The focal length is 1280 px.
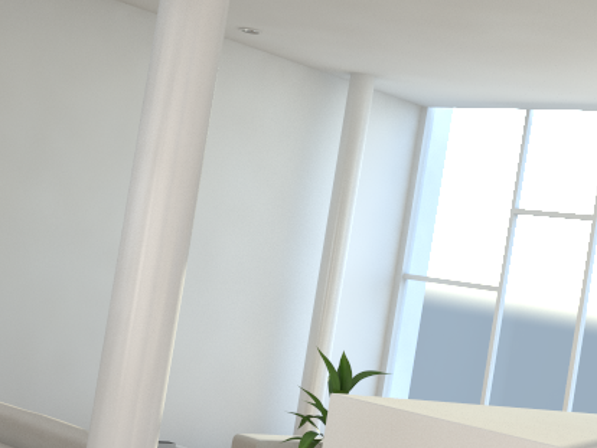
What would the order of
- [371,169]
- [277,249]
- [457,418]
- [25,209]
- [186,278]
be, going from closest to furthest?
[457,418]
[25,209]
[186,278]
[277,249]
[371,169]

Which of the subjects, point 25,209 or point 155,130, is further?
point 25,209

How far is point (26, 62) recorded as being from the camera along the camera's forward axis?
20.2ft

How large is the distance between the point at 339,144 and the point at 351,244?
761 mm

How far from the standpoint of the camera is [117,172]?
6646 mm

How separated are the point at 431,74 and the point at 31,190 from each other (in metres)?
2.45

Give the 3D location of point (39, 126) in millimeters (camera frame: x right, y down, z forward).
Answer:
(-1279, -486, 6239)

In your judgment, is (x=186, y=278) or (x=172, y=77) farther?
(x=186, y=278)

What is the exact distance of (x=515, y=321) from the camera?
26.1 feet

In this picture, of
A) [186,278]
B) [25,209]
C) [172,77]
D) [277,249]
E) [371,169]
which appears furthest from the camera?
[371,169]

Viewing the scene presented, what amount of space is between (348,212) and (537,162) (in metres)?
1.27

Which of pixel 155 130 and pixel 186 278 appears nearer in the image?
pixel 155 130

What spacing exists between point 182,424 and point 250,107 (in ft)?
6.06

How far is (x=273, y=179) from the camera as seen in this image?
24.8 feet

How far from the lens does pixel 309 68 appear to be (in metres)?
7.71

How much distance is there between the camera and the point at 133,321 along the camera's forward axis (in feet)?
8.58

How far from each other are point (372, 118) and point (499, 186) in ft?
2.93

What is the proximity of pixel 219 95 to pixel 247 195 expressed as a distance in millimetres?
618

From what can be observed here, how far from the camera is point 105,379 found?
2626 millimetres

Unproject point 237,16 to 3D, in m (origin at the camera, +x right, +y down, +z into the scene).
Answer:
(-0.31, -1.06, 6.52)

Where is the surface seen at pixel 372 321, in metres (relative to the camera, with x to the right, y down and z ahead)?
(0.47, 0.64, 8.38)

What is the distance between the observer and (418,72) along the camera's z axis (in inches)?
290

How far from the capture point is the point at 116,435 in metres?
2.60
